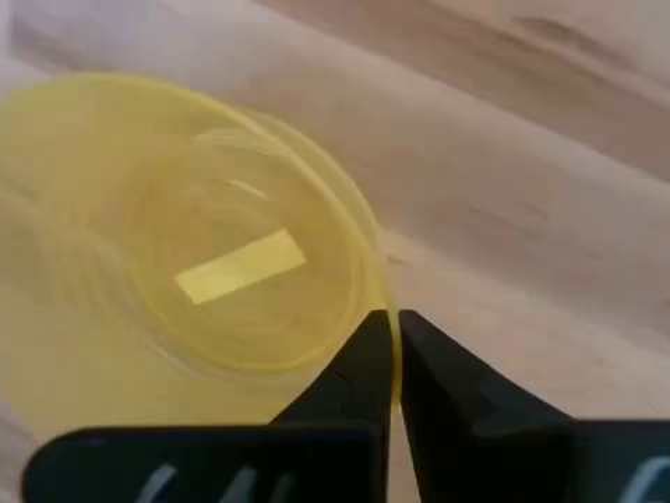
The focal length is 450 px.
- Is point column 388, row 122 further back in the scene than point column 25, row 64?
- Nope.
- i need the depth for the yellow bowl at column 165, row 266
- 6.2 inches.
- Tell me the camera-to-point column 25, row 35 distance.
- 5.9 inches.
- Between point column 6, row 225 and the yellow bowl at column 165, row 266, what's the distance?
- 2.6 inches.
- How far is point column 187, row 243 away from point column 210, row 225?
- 0.4 inches.
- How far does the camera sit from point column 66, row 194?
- 6.2 inches.
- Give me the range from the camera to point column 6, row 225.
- 6.6 inches.
